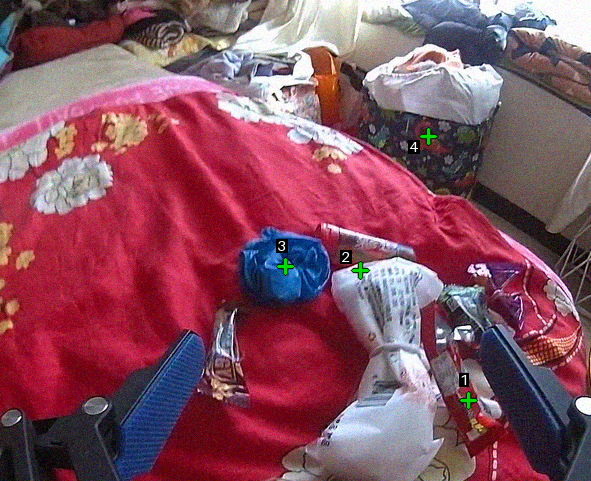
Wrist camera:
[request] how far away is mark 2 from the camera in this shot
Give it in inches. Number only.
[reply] 10.1
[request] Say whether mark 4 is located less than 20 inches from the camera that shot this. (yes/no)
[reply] No.
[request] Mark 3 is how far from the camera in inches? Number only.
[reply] 10.0
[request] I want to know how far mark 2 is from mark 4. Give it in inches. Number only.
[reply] 41.9
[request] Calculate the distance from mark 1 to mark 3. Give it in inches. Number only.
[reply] 6.4
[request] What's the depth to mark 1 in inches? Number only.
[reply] 7.6
